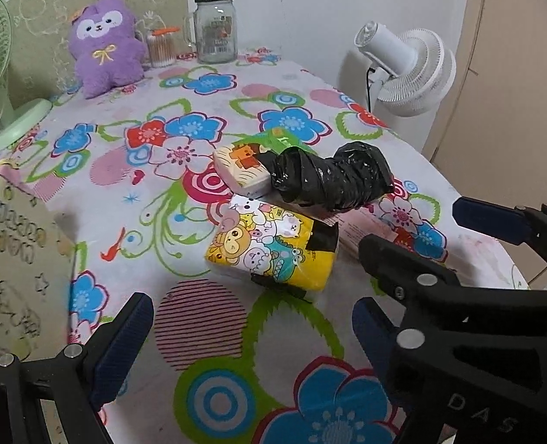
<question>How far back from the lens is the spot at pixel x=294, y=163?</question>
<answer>15.1 centimeters</answer>
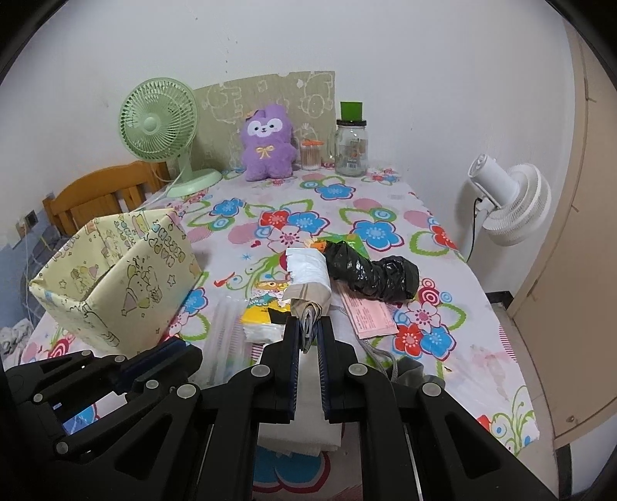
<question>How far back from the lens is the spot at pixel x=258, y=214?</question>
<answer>40.7 centimeters</answer>
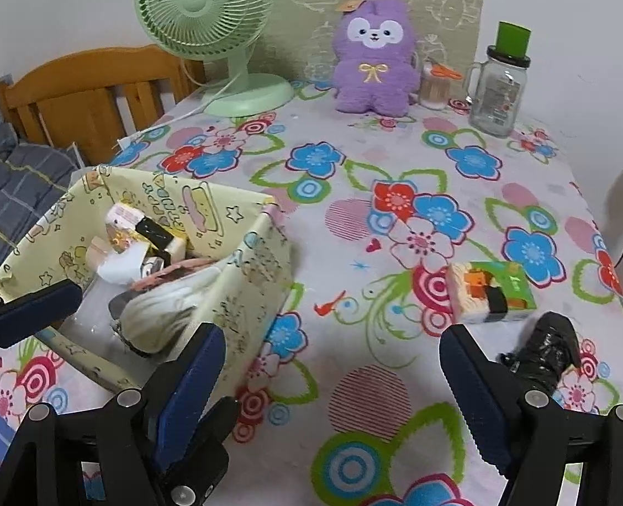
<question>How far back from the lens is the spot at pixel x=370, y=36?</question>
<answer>45.2 centimeters</answer>
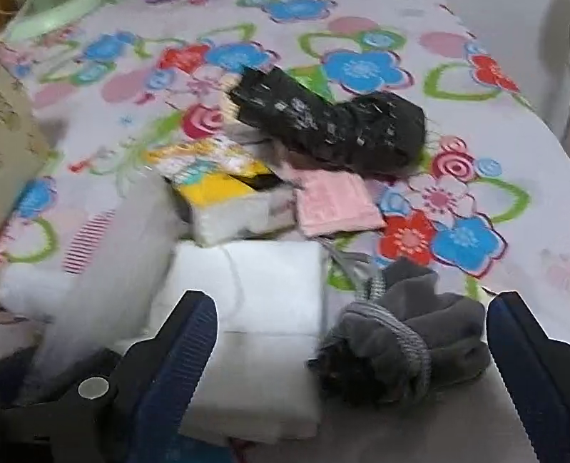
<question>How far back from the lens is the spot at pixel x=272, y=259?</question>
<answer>18.2 centimeters</answer>
